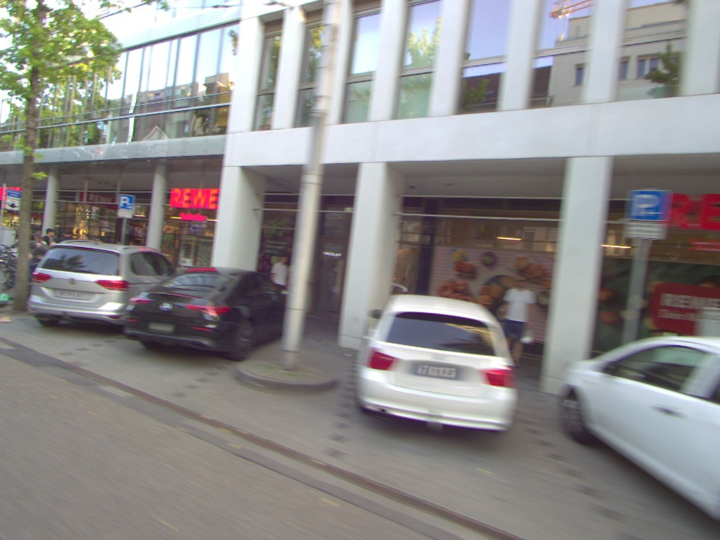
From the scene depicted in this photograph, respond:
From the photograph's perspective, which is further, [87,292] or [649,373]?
[87,292]

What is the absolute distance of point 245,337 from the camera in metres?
7.23

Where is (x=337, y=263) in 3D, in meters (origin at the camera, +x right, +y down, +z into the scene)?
(-0.79, -0.22, 15.25)

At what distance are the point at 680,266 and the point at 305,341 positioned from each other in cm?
816

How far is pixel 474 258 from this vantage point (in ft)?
38.8

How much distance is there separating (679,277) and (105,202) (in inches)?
758

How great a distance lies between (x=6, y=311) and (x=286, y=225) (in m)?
7.92

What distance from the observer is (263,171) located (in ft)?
37.0

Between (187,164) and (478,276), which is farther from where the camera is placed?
(187,164)

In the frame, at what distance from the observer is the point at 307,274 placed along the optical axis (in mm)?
6404

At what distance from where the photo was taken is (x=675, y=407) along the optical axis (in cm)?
376

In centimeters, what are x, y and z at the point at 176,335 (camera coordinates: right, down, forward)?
(-267, 91, 631)

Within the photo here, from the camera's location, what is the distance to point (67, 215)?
21.5 meters

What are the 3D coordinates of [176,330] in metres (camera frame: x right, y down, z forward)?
(-2.66, 0.85, 6.31)

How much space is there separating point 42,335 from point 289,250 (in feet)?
26.5

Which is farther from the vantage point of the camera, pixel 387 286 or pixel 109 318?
pixel 387 286

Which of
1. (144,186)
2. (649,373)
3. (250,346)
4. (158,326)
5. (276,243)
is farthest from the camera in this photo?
(144,186)

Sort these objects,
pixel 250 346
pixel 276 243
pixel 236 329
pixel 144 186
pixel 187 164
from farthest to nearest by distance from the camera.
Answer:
pixel 144 186 > pixel 276 243 > pixel 187 164 > pixel 250 346 > pixel 236 329

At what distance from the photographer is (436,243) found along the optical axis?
487 inches

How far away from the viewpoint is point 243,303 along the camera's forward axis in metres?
7.16

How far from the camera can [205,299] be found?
6.59 meters

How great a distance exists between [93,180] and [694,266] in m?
19.5

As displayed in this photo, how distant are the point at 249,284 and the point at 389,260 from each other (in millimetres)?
3395
